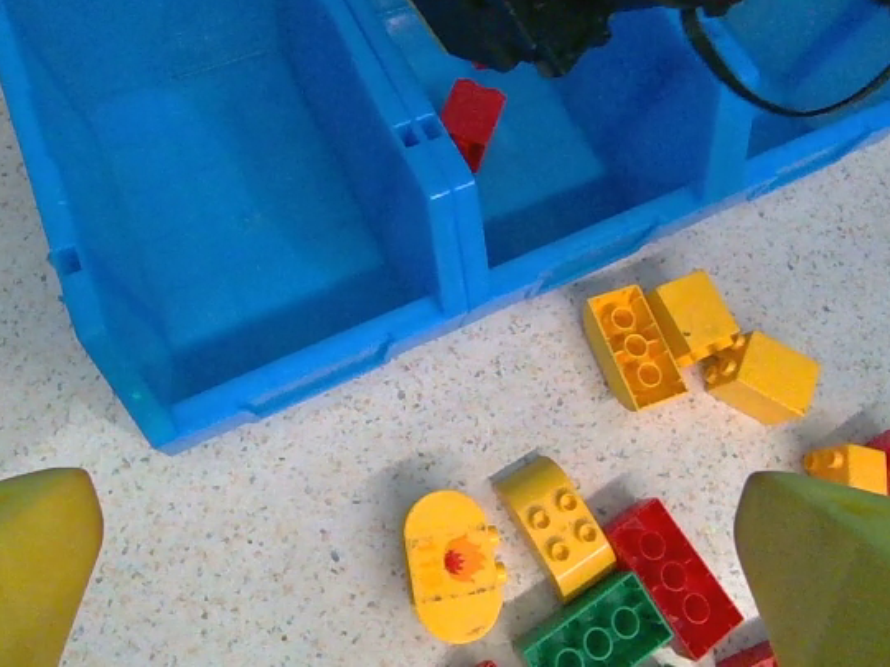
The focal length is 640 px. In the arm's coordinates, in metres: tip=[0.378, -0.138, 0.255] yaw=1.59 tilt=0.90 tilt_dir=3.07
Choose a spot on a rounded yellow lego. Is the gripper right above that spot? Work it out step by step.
Rounded yellow lego: pixel (455, 565)
Where the gripper would land: (364, 543)
Offset right in the picture ≈ 0.040 m
Offset up in the picture ≈ -0.009 m
Picture right, in the arm's axes = (cos(yaw), sin(yaw)) = (cos(1.59), sin(1.59)) = (-0.019, 1.000)
Picture up, in the arm's axes = (-sin(yaw), cos(yaw)) = (-1.000, -0.019)
Move = offset right * picture right + offset up * picture up = 0.040 * (-0.019, 1.000) + (-0.009) * (-1.000, -0.019) = (0.008, 0.040) m
Goal = tip + move = (0.378, -0.138) + (0.008, 0.040) = (0.386, -0.098) m
Length of the move = sqrt(0.008^2 + 0.040^2) = 0.041 m
Lined up (within 0.02 m)? 0.041 >= 0.02, so no
